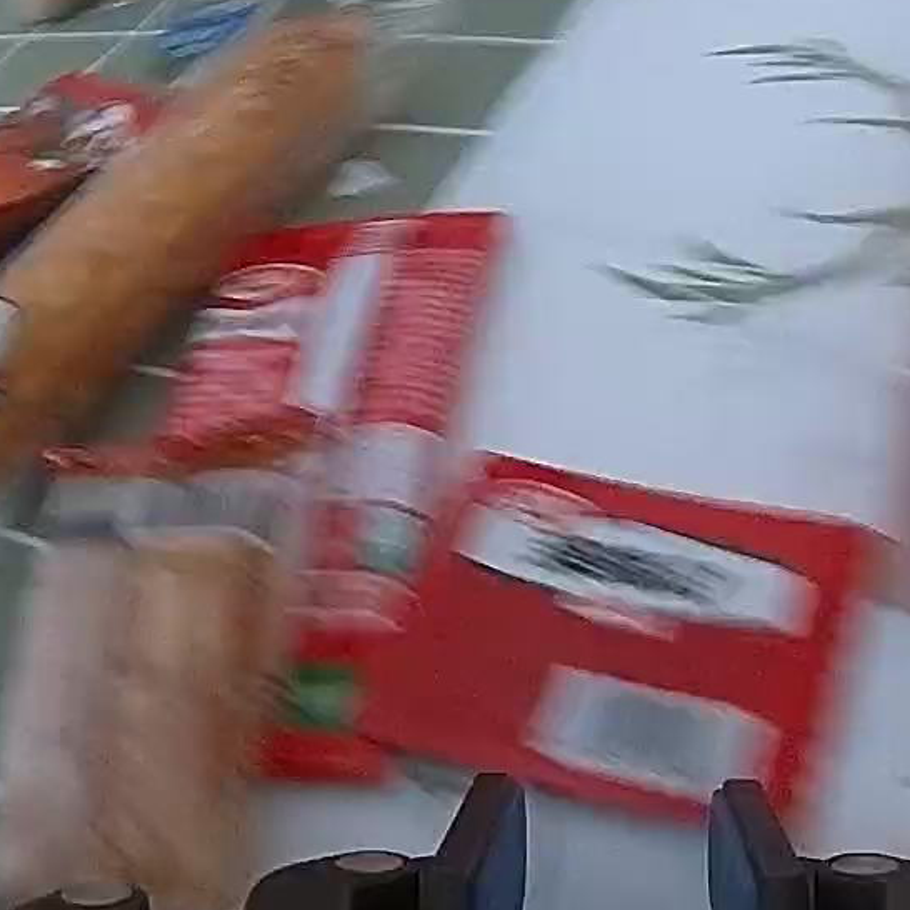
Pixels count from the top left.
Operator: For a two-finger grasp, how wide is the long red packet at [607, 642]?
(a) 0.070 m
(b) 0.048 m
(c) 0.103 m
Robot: (a) 0.070 m
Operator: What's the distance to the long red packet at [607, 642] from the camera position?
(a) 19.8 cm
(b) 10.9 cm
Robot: (a) 19.8 cm
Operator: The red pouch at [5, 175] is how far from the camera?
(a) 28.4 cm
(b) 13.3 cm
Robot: (a) 28.4 cm
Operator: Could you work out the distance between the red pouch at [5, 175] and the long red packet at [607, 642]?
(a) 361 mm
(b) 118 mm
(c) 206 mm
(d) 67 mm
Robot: (c) 206 mm
